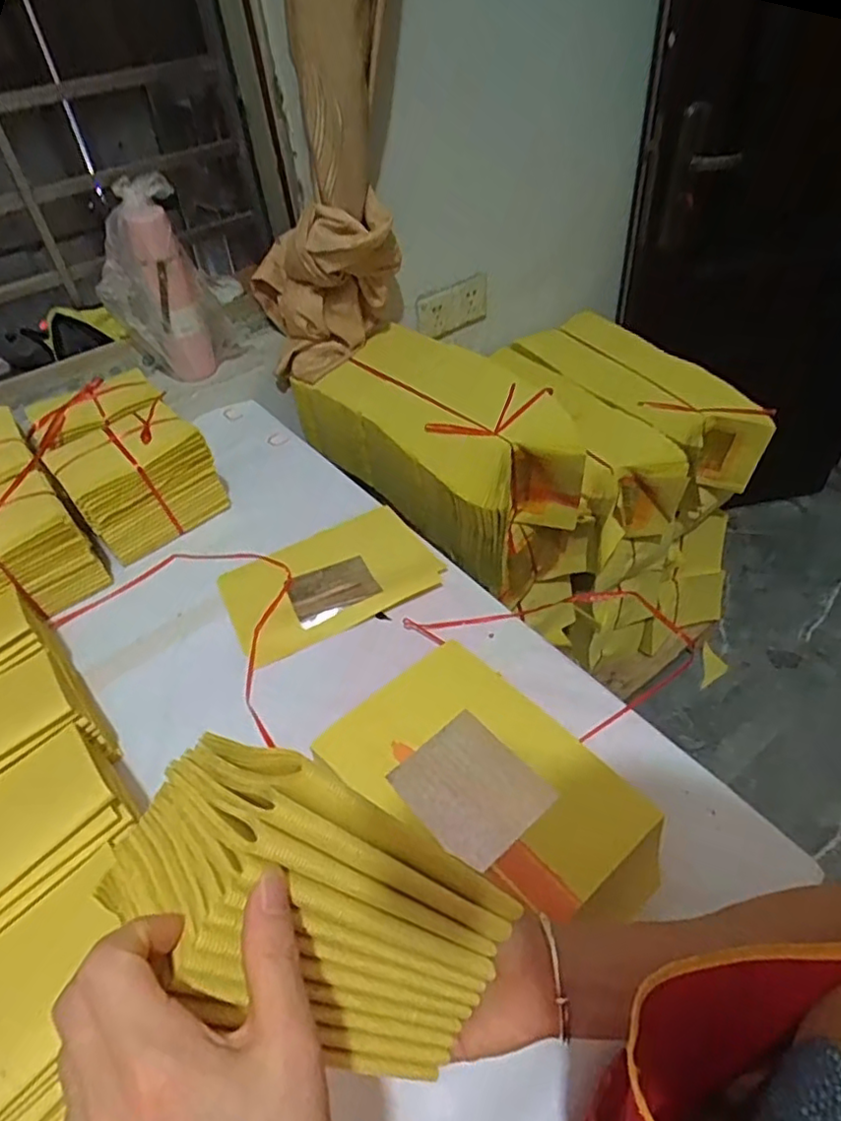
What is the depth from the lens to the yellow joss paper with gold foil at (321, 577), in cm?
74.3
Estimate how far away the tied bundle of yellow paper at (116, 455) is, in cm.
83.5
